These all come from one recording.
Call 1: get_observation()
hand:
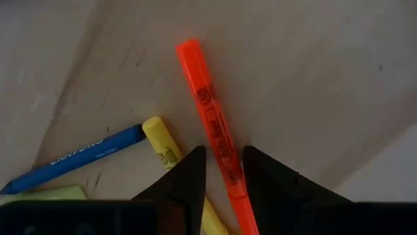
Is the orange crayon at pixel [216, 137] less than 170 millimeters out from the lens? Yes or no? Yes.
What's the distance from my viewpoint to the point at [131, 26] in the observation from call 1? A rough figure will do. Estimated at 80 millimeters.
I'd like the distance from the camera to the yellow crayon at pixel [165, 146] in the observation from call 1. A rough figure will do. The camera is 96 millimeters from the yellow crayon at pixel [165, 146] in the observation from call 1.
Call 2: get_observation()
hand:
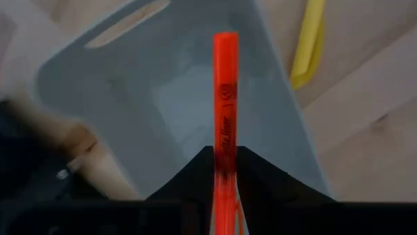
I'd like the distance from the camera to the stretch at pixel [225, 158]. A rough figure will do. The camera is 94 millimeters from the stretch at pixel [225, 158].
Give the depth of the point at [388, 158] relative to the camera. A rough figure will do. It's 201 millimeters away.
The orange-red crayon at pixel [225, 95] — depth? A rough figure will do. 88 millimeters or so.
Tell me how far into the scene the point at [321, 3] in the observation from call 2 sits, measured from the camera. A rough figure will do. It's roughly 161 millimeters from the lens.
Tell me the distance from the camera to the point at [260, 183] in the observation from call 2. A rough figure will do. About 70 millimeters.
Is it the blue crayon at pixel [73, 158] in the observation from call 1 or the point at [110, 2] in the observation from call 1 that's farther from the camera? The blue crayon at pixel [73, 158] in the observation from call 1 is the more distant one.
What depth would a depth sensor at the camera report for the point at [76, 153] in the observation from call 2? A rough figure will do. I'd estimate 260 millimeters.
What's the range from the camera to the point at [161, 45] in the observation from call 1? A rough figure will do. 83 millimeters from the camera.
